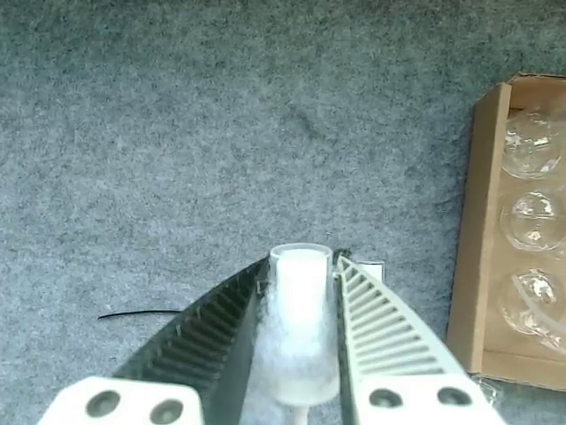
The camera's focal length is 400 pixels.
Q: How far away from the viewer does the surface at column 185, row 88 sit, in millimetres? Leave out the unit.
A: 259
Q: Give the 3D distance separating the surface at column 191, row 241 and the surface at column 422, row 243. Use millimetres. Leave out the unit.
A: 146
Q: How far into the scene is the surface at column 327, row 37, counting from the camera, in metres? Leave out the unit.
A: 0.250
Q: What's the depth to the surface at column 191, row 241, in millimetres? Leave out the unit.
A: 260
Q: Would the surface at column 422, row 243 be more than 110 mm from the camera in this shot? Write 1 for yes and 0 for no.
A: 1
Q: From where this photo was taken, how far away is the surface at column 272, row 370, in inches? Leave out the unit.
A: 4.9
